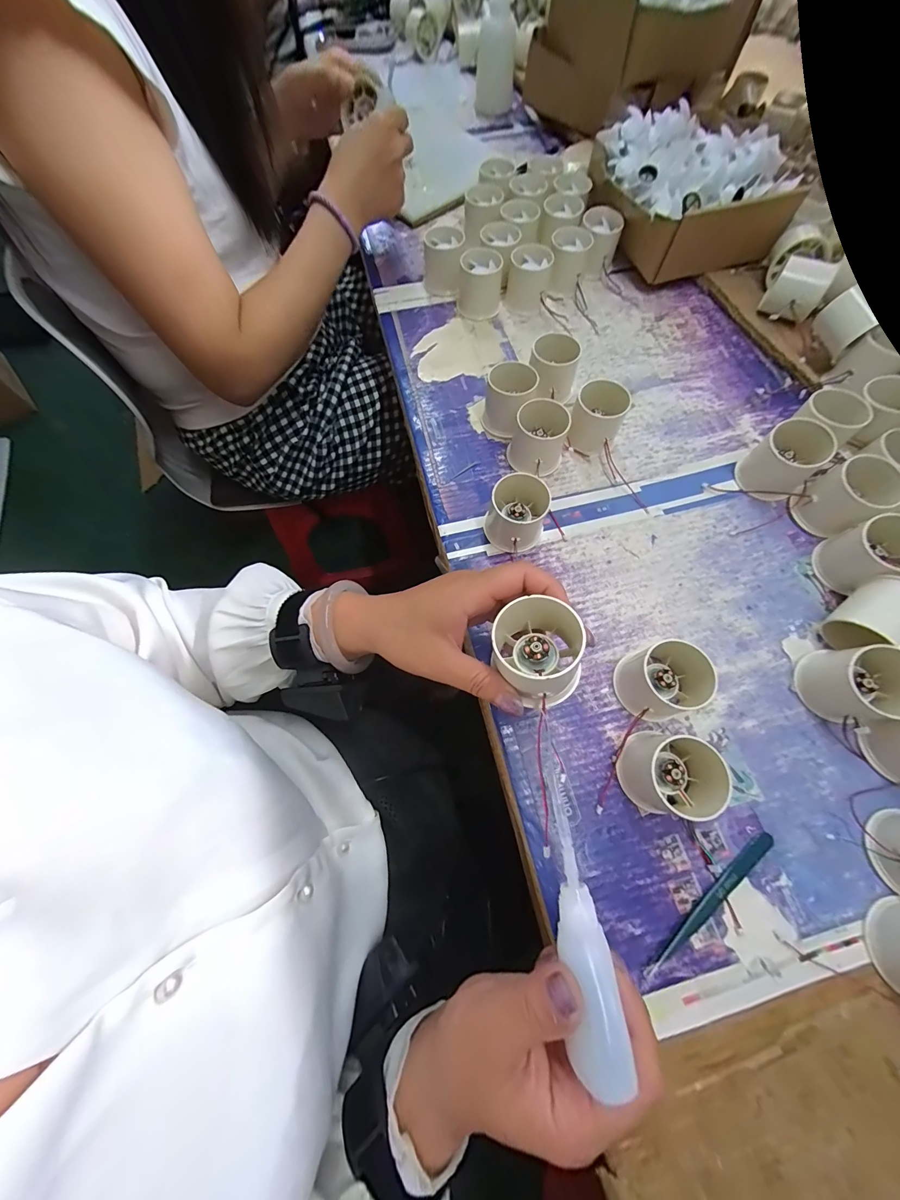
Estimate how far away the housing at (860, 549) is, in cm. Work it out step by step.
Edge pixels: (814, 574), (899, 540)
Physical span ≈ 7.7 cm
Apparent span = √((899 − 814)² + (574 − 540)²) = 92 px
Focal length ≈ 380 px
Distance from the camera = focal length × physical span ÷ apparent span = 380 × 7.7 ÷ 92 = 31.8 cm
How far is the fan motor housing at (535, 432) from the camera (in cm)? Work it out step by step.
Edge pixels: (550, 398), (528, 473)
Physical span ≈ 7.7 cm
Apparent span = √((550 − 528)² + (473 − 398)²) = 78 px
Distance from the camera = focal length × physical span ÷ apparent span = 380 × 7.7 ÷ 78 = 37.5 cm
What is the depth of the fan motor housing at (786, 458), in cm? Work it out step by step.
Edge pixels: (747, 494), (822, 424)
Physical span ≈ 9.4 cm
Apparent span = √((822 − 747)² + (494 − 424)²) = 103 px
Distance from the camera = focal length × physical span ÷ apparent span = 380 × 9.4 ÷ 103 = 34.7 cm
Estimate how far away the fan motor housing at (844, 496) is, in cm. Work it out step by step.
Edge pixels: (791, 517), (899, 472)
Physical span ≈ 10.3 cm
Apparent span = √((899 − 791)² + (517 − 472)²) = 117 px
Distance from the camera = focal length × physical span ÷ apparent span = 380 × 10.3 ÷ 117 = 33.5 cm
